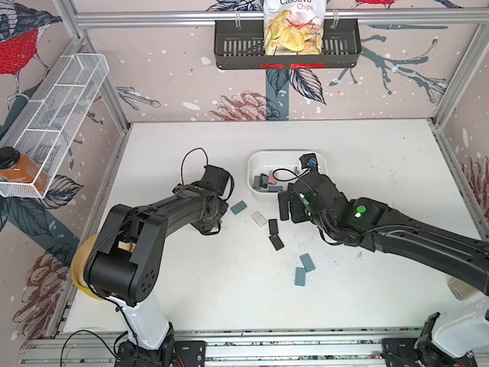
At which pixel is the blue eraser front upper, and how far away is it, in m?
(307, 262), 0.893 m
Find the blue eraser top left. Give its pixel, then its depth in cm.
(239, 206), 99.9 cm
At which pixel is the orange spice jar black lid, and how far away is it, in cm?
(12, 164), 60.2 cm
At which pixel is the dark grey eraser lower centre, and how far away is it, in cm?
(276, 242), 92.6 cm
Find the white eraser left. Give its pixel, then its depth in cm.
(256, 215), 98.0 cm
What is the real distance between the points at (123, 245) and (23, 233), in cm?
41.2
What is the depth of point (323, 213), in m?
0.61
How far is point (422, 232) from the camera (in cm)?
51.1
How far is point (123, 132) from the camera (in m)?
1.26
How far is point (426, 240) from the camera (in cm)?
49.9
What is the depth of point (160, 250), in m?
0.51
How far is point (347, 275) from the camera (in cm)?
87.8
